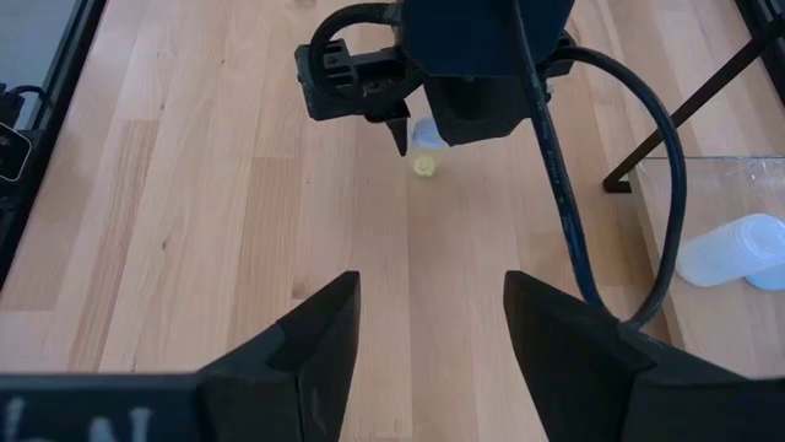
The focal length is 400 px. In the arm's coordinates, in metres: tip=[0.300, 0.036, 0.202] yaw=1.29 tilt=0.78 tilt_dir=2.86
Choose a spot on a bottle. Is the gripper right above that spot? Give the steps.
Bottle: at (740, 249)
Spot straight below the gripper: (404, 357)
Error right in the image: about 0.200 m
Error up in the image: about 0.054 m
Image right, in the arm's axes = (cos(yaw), sin(yaw)) = (cos(1.29), sin(1.29)) = (0.277, 0.961)
Image up, in the arm's axes = (-sin(yaw), cos(yaw)) = (-0.961, 0.277)
Move = error right * image right + error up * image up = 0.200 * (0.277, 0.961) + 0.054 * (-0.961, 0.277) = (0.004, 0.207) m
New position = tip + move = (0.300, 0.036) + (0.004, 0.207) = (0.304, 0.243) m
Length of the move = sqrt(0.004^2 + 0.207^2) = 0.207 m
Lined up (within 0.02 m)? 0.207 >= 0.02, so no
